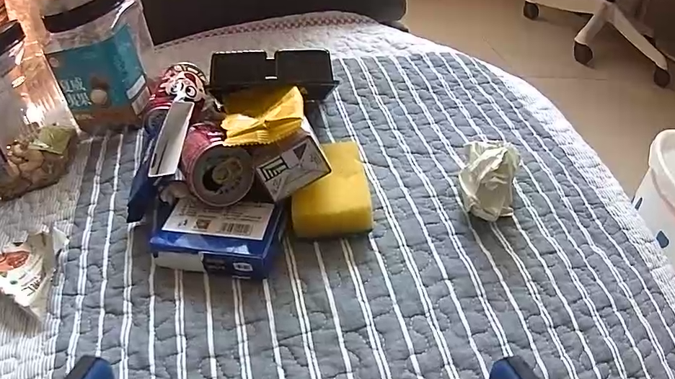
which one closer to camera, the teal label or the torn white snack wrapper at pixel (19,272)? The torn white snack wrapper
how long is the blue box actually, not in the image 97mm
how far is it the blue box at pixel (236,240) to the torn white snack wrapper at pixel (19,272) 194mm
